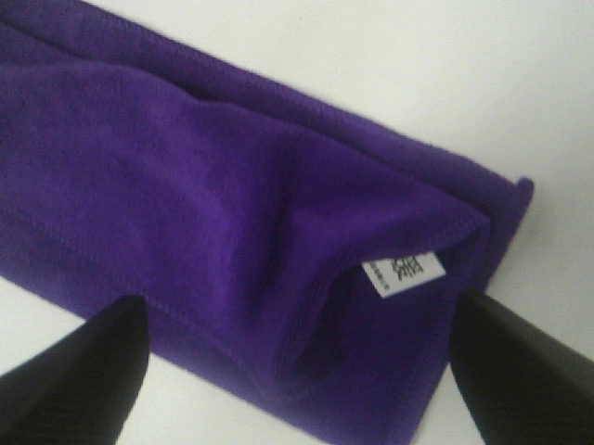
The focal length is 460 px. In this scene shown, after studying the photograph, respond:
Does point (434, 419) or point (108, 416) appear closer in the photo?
point (108, 416)

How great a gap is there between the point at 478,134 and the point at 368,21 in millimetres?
57

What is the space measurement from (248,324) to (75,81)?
0.115 meters

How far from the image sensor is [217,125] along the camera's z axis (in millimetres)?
167

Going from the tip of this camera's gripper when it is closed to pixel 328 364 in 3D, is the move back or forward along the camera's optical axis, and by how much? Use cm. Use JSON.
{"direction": "forward", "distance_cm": 4.7}

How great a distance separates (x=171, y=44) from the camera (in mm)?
185

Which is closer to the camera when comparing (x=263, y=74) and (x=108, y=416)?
(x=108, y=416)

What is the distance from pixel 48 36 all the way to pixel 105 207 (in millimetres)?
77

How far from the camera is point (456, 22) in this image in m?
0.166

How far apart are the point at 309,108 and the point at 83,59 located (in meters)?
0.094

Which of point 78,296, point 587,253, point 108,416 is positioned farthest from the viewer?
point 78,296

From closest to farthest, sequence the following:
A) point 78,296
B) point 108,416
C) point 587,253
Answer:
point 108,416 < point 587,253 < point 78,296

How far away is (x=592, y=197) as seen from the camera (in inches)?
6.23

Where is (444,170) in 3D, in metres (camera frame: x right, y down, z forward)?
(0.052, -0.013, 0.163)

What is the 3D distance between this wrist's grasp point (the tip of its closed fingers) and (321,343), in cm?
5.2

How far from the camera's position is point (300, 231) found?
0.544 feet

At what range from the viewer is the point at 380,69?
17.1 centimetres

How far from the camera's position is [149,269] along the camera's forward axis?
18.2cm

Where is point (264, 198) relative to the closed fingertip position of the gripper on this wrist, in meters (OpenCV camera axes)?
(-0.012, -0.034, 0.045)

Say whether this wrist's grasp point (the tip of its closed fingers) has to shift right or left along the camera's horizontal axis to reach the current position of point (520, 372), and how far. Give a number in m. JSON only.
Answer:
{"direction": "right", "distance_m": 0.042}

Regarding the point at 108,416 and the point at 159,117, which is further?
the point at 159,117

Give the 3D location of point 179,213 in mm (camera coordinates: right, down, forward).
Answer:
(-45, 3, 177)

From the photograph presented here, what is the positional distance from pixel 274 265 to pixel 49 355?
9.0cm

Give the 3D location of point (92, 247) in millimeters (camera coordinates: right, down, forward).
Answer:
(-82, 16, 187)

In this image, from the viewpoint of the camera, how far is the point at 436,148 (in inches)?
6.50

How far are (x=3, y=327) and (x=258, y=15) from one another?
17.0cm

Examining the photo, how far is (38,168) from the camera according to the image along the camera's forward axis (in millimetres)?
191
